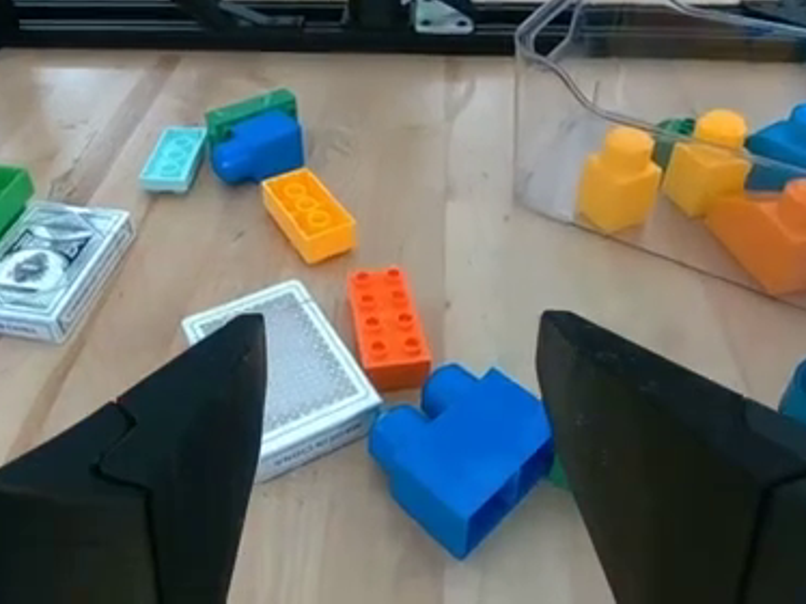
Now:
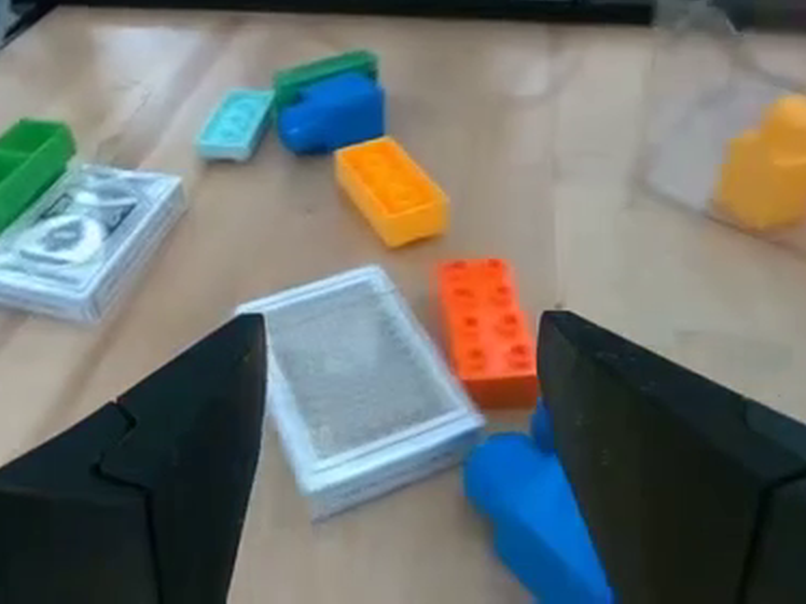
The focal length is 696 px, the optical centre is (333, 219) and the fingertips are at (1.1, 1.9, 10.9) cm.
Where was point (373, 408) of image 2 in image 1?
[297, 394]
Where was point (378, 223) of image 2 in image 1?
[298, 243]
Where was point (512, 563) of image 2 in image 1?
[407, 507]
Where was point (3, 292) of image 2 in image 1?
out of view
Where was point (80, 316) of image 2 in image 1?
[48, 336]
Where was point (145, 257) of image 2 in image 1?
[101, 282]
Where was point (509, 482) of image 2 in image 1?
[402, 444]
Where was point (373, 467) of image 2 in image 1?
[297, 439]
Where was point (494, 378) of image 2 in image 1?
[392, 365]
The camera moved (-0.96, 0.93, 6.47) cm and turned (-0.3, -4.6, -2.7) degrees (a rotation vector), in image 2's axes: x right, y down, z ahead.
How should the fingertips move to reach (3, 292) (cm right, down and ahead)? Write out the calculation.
Match in image 1: out of view, so can't triangulate
Depth ≈ 31.3 cm
Right of the camera ≈ -15.0 cm
Down from the camera ≈ 3.3 cm
Offset = (right, down, depth) − fingertips = (-15.0, 3.3, 31.3) − (1.1, 1.9, 10.9) = (-16.1, 1.4, 20.4) cm
Between the fingers? no
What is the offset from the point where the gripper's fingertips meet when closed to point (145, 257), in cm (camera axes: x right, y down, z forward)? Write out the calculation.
Match in image 1: (101, 282)
Lens distortion: small
Without the rotation = (101, 282) rotated by (0.3, 4.6, 2.7) degrees = (159, 267)
Parallax in x = 159 − 145 = 14 px
Pixels from centre = 159 − 333 = -174 px
Depth = (focal length × move right − pixels from centre × move ahead) / parallax = (696 × (-0.96) − (-174) × 6.47) / 14 = (-668.16 − (-1125.78)) / 14 = 457.62 / 14 = 32.7 cm
Right of the camera = (x − centre x) × depth / focal length = (145 − 333) × 32.7 / 696 = -8.8 cm
Down from the camera = (y − centre y) × depth / focal length = (257 − 219) × 32.7 / 696 = 1.8 cm
Offset = (right, down, depth) − fingertips = (-8.8, 1.8, 32.7) − (1.1, 1.9, 10.9) = (-9.9, -0.1, 21.8) cm
Between the fingers? no
